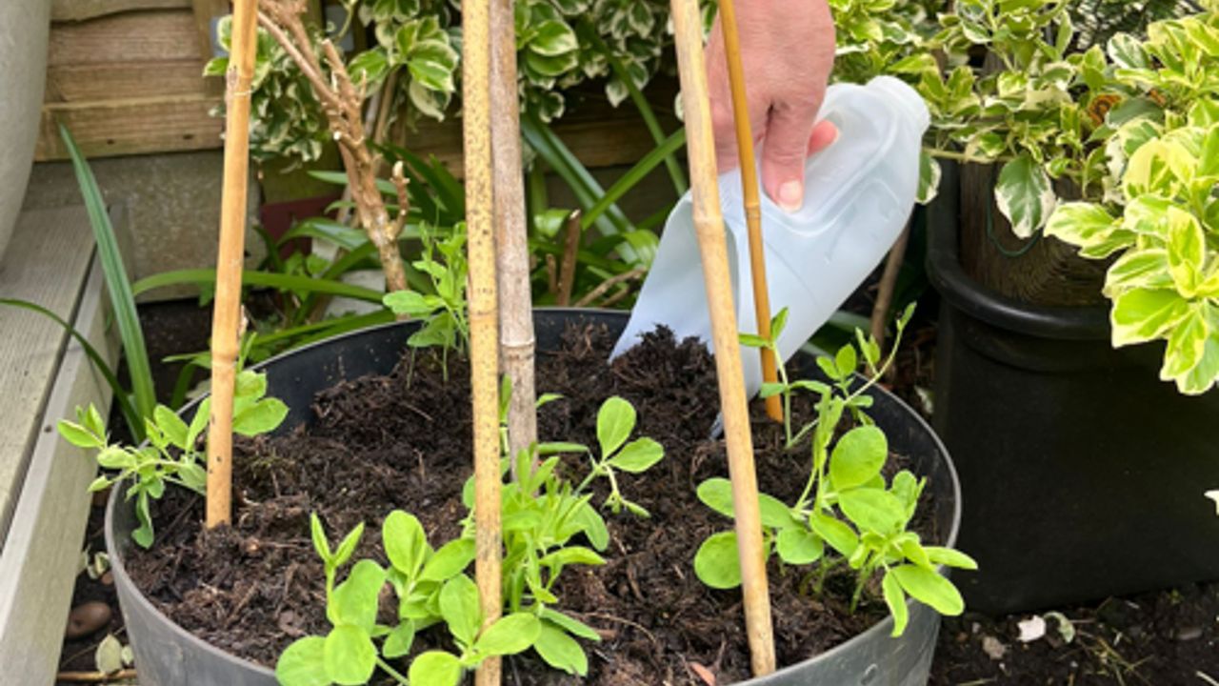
Q1. How far away from the viewer does the green leaf located at (x=116, y=283) sit in meters? Answer in JSON.
A1. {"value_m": 1.244}

Q2. How far from the camera would you say the young sweet pea plant located at (x=841, y=500) is in meters? Answer in JSON.
A2. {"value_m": 0.740}

Q3. Can you tell me whether the spot at pixel (x=1050, y=136) or the white plastic bottle scoop located at (x=804, y=235) is closer to the camera? Answer in JSON.
A3. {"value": "white plastic bottle scoop located at (x=804, y=235)"}

Q4. Can you tell if the spot at pixel (x=1026, y=372) is closer to the camera than the spot at pixel (x=682, y=477)? Answer in JSON.
A4. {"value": false}

